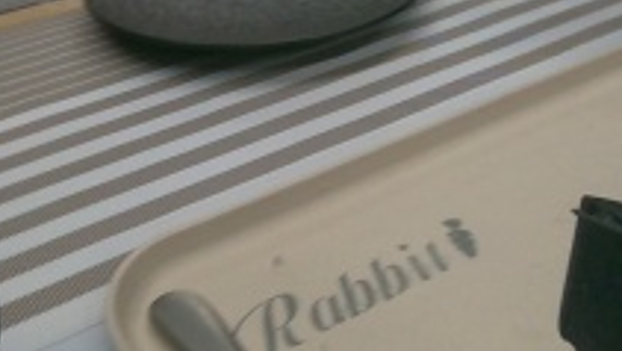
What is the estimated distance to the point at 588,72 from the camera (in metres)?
0.323

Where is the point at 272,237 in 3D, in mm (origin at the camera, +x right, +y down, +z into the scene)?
(-15, 22, 233)

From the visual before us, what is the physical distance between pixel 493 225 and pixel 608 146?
0.076 meters

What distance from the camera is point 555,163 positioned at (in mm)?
273

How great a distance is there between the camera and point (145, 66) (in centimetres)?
34.2

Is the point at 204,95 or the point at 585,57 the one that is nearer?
the point at 204,95

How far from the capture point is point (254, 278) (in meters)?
0.217

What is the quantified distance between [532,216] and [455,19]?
17.8 centimetres

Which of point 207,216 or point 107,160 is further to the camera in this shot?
point 107,160

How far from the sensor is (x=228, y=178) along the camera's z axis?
0.868 feet

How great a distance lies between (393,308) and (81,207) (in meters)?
0.126

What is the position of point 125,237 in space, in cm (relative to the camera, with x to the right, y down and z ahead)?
(-7.0, 2.3, 23.3)

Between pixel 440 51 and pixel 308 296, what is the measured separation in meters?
0.191

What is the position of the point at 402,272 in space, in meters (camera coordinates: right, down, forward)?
(0.030, 0.033, 0.222)

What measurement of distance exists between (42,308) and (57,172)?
78mm

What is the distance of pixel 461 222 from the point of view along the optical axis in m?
0.244

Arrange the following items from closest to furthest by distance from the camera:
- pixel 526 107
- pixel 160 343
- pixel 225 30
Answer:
pixel 160 343, pixel 526 107, pixel 225 30

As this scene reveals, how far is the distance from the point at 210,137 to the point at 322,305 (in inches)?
4.34

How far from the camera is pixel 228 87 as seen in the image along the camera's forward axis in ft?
1.063

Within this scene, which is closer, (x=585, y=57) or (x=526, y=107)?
(x=526, y=107)

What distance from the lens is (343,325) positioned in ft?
0.666

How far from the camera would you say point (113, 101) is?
313 mm

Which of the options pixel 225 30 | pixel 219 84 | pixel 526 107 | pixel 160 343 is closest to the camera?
pixel 160 343
